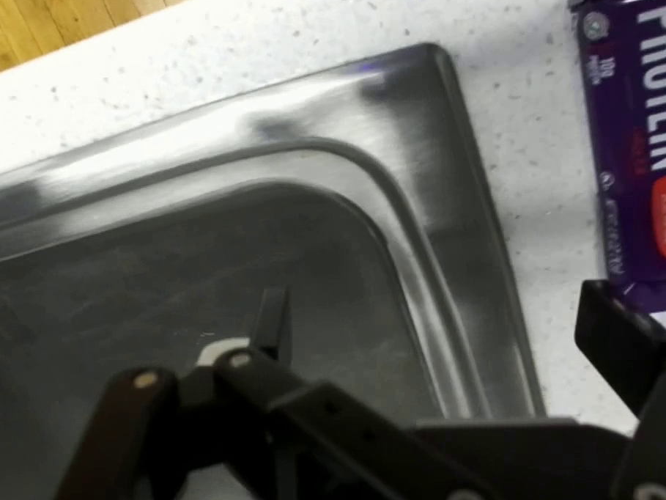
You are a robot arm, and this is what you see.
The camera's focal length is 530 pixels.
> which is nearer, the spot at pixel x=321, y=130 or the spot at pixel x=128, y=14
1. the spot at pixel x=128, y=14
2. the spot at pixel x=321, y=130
2
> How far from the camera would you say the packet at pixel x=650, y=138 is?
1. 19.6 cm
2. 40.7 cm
1
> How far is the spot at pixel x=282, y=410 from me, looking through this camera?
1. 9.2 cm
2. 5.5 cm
1
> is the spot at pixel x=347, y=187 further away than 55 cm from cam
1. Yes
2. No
2
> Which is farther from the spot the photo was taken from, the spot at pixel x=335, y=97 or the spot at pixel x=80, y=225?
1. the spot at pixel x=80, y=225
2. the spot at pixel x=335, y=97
1
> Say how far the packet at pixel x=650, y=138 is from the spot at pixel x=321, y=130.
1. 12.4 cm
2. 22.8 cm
1
